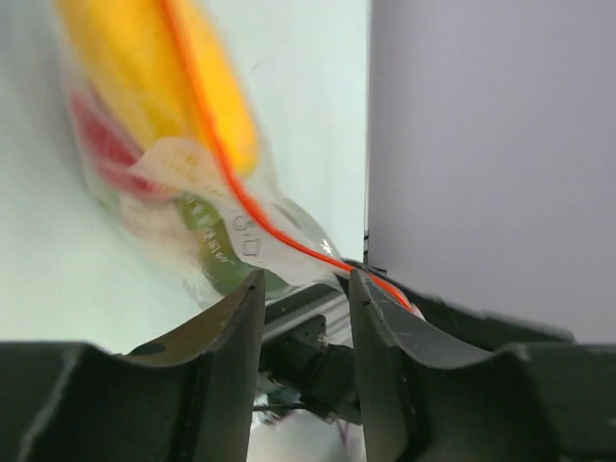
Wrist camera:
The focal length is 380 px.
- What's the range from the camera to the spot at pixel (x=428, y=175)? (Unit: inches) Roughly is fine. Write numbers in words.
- Twenty-six inches
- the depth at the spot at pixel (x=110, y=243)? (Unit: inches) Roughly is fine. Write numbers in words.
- Thirteen inches
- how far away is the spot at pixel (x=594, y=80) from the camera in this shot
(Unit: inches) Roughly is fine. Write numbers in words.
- Twenty inches
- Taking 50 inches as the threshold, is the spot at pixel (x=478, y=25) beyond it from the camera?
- Nope
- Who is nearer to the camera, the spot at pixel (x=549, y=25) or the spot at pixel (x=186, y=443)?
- The spot at pixel (x=186, y=443)
